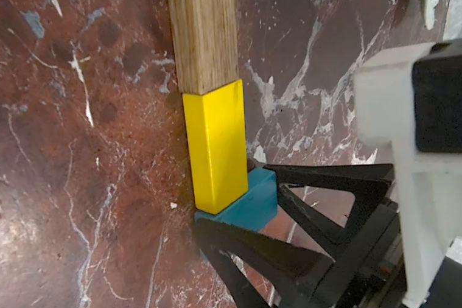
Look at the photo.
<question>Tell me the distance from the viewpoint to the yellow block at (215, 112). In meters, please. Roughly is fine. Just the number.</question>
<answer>0.20</answer>
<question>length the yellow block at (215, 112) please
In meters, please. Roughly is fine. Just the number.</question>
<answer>0.06</answer>
